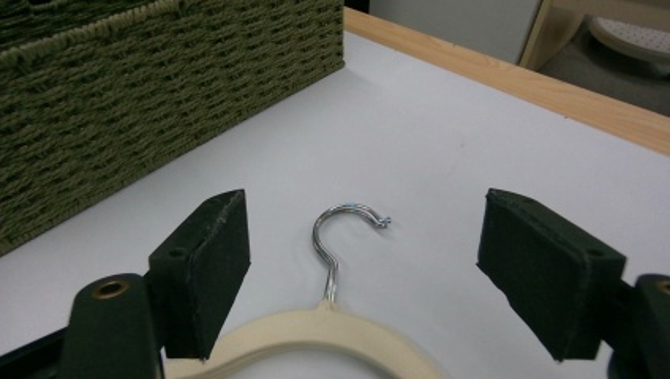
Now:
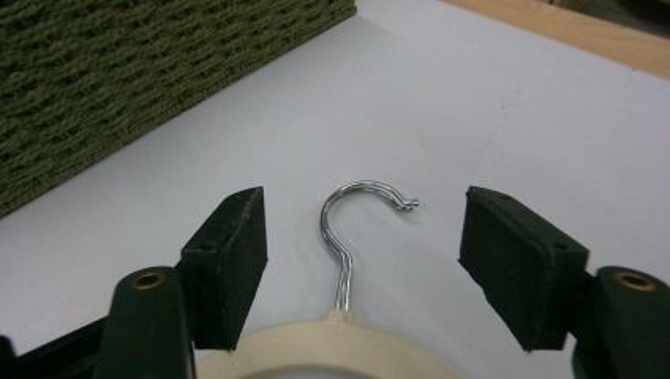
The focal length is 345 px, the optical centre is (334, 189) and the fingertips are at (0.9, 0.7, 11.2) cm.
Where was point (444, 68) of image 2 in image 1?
[416, 113]
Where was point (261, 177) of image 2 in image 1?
[262, 200]
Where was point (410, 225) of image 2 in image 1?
[385, 238]
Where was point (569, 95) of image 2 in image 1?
[515, 136]
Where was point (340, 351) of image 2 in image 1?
[329, 333]
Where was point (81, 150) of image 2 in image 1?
[114, 176]
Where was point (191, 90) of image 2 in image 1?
[206, 129]
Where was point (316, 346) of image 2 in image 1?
[308, 329]
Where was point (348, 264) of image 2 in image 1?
[335, 268]
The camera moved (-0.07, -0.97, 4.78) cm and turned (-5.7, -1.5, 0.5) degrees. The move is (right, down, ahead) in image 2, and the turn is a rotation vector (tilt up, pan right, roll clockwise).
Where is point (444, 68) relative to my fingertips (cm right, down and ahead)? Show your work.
In image 1: (416, 113)
Lens distortion: small
Corrected for the turn = (416, 113) rotated by (5.7, 1.5, -0.5) degrees = (427, 75)
Shift in x = 427 - 444 = -17 px
Pixels from centre = 427 - 334 = 93 px
Depth = (focal length * move right - pixels from centre * move ahead) / shift = (345 * (-0.07) - 93 * 4.78) / (-17) = (-24.15 - 444.54) / (-17) = -468.69 / (-17) = 27.6 cm
Right of the camera = (x - centre x) * depth / focal length = (444 - 334) * 27.6 / 345 = 8.8 cm
Down from the camera = (y - centre y) * depth / focal length = (68 - 189) * 27.6 / 345 = -9.7 cm
Offset = (right, down, depth) - fingertips = (8.8, -9.7, 27.6) - (0.9, 0.7, 11.2) = (7.9, -10.4, 16.4) cm
Would the fingertips close on that exact spot? no
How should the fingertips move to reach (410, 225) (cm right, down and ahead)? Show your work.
In image 1: (385, 238)
Lens distortion: small
Corrected for the turn = (385, 238) rotated by (5.7, 1.5, -0.5) degrees = (394, 203)
Shift in y = 203 - 225 = -22 px
Pixels from centre = 203 - 189 = 14 px
Depth = (focal length * move down - pixels from centre * move ahead) / shift = (345 * (-0.97) - 14 * 4.78) / (-22) = (-334.65 - 66.92) / (-22) = -401.57 / (-22) = 18.3 cm
Right of the camera = (x - centre x) * depth / focal length = (410 - 334) * 18.3 / 345 = 4.0 cm
Down from the camera = (y - centre y) * depth / focal length = (225 - 189) * 18.3 / 345 = 1.9 cm
Offset = (right, down, depth) - fingertips = (4.0, 1.9, 18.3) - (0.9, 0.7, 11.2) = (3.1, 1.2, 7.1) cm
Would the fingertips close on that exact spot? no
